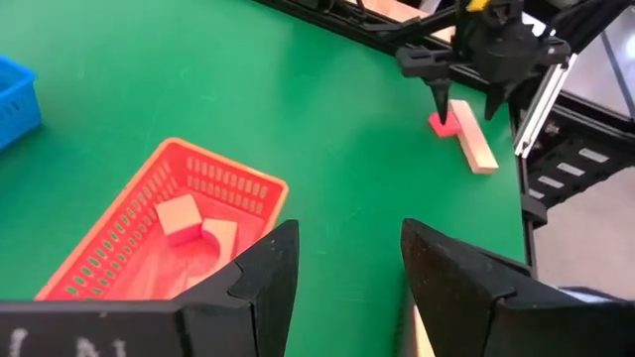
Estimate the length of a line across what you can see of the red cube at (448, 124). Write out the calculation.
Real size: about 4.1 cm
Endpoints: (430, 126), (459, 123)
Size in pixels = sqrt((459 - 430)^2 + (126 - 123)^2) = 29 px
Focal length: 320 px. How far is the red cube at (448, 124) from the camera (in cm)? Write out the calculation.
Depth = focal length * real size / size in pixels = 320 * 4.1 / 29 = 45.2 cm
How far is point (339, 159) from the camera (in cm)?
37.2
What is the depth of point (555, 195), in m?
0.620
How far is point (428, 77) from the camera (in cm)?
36.7
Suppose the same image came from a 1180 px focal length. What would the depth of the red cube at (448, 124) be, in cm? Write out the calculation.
Depth = focal length * real size / size in pixels = 1180 * 4.1 / 29 = 166.8 cm
